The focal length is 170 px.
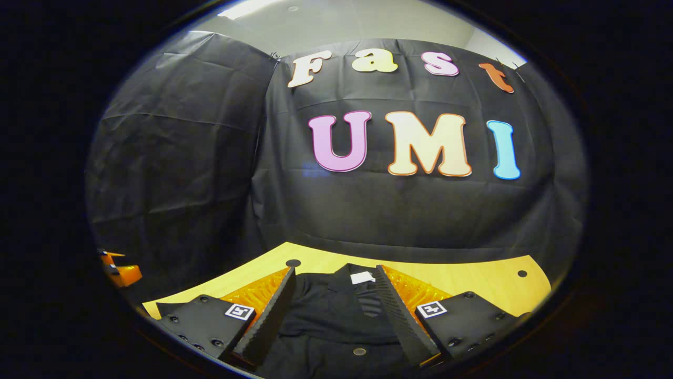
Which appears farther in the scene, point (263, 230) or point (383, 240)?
point (263, 230)

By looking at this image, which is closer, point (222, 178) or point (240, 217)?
point (222, 178)

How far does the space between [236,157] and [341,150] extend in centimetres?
56.8

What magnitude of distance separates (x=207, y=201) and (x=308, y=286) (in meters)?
0.693

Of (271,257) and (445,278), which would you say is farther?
(271,257)

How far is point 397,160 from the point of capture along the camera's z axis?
667mm

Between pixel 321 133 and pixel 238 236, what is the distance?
788mm

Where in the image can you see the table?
(473, 279)

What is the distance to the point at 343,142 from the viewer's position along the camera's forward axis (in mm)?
748

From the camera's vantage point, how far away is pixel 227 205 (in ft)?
2.653

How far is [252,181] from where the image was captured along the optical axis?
937 millimetres

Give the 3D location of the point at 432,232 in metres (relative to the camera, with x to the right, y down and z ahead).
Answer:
(0.430, 0.132, 0.656)

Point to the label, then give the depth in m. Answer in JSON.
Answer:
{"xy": [362, 277], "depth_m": 0.450}

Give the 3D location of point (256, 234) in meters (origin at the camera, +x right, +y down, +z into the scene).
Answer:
(-0.487, 0.205, 1.012)

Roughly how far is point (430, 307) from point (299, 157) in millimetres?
875

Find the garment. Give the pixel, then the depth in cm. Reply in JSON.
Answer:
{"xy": [337, 315], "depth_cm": 30.2}

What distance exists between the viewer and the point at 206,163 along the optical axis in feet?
2.206

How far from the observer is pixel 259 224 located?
1.015 metres

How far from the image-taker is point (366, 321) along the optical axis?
0.275m

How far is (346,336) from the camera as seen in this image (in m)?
0.238
